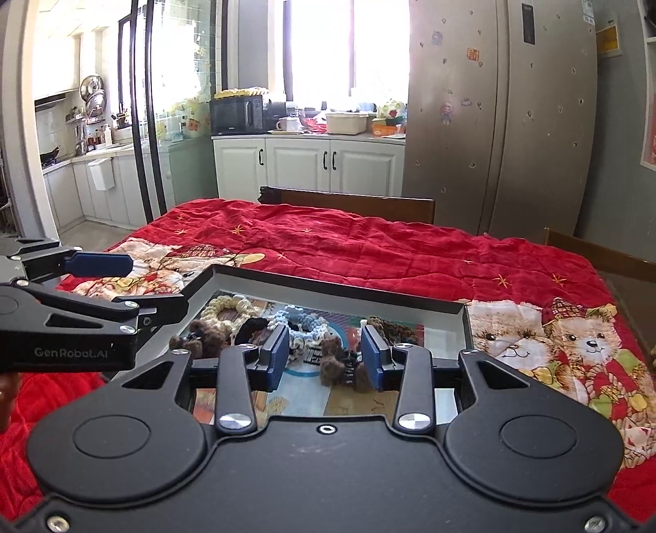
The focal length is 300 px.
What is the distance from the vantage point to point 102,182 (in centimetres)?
223.7

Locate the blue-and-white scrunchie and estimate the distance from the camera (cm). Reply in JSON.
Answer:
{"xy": [302, 322], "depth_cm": 30.8}

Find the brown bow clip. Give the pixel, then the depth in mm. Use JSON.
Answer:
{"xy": [340, 362], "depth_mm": 252}

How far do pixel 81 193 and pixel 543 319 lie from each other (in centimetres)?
390.5

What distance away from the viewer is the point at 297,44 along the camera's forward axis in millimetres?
1911

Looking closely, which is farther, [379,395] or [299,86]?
[299,86]

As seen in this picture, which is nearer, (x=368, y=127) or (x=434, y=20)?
(x=434, y=20)

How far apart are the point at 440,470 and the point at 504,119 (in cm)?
139.5

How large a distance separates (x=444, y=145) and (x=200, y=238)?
43.14 inches

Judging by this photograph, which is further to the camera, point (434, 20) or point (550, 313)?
point (434, 20)

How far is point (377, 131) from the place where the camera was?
173.8cm

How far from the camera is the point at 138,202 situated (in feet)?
7.395

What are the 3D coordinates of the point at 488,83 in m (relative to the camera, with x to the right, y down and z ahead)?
(0.683, -0.732, 0.998)

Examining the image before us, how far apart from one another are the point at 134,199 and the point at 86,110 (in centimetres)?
177.7

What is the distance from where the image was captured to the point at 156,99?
1549 mm

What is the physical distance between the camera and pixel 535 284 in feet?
1.287

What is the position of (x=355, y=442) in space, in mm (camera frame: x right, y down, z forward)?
(6, 35, 51)

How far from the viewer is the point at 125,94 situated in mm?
2611

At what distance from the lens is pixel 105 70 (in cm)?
247.1
